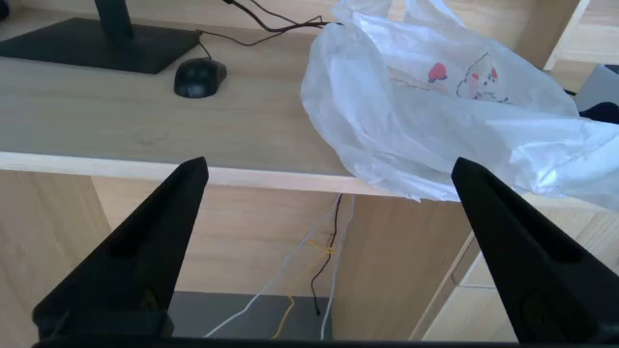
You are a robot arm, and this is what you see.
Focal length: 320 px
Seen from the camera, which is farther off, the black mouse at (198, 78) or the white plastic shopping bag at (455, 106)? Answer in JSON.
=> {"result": "black mouse"}
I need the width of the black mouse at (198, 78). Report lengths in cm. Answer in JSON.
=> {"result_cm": 5.8}
